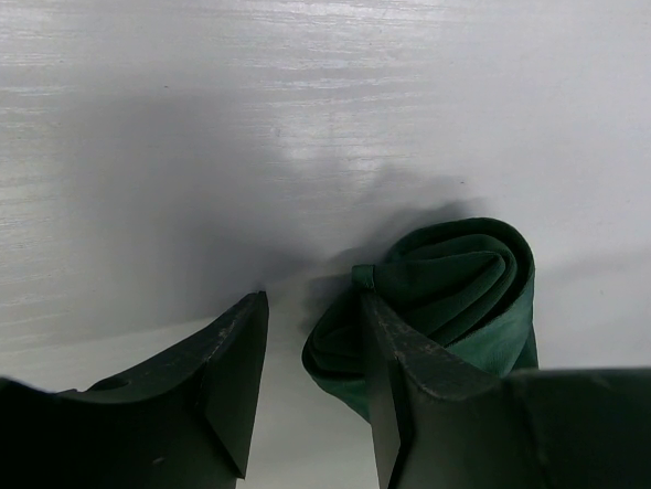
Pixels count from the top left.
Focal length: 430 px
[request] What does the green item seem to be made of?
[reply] It seems to be made of fabric.
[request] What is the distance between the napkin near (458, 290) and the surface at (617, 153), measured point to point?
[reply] 3.7 inches
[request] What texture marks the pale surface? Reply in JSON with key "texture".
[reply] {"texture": "fine streaks"}
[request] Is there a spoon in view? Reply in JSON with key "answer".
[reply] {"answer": "no"}
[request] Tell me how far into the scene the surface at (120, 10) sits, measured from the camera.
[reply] 3.7 inches
